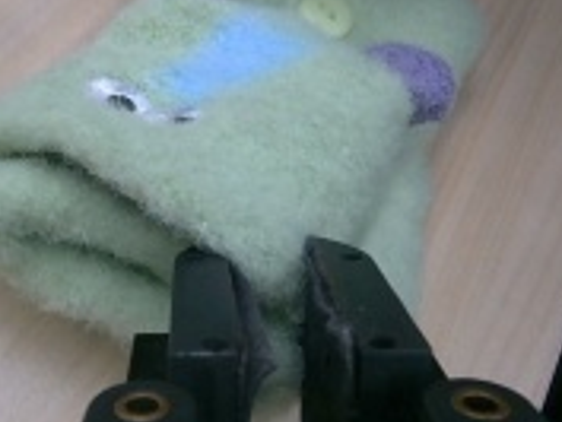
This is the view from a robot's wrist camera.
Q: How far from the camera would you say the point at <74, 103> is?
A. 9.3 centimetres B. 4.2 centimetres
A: A
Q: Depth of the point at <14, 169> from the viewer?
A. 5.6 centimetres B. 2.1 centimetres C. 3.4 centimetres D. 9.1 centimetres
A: D
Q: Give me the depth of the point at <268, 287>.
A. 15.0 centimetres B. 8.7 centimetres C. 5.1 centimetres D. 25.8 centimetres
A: B
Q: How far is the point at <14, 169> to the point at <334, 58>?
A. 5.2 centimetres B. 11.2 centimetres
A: A
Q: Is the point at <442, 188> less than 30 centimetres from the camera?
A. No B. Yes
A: B
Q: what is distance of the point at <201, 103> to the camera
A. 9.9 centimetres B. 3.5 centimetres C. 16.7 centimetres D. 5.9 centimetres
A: A
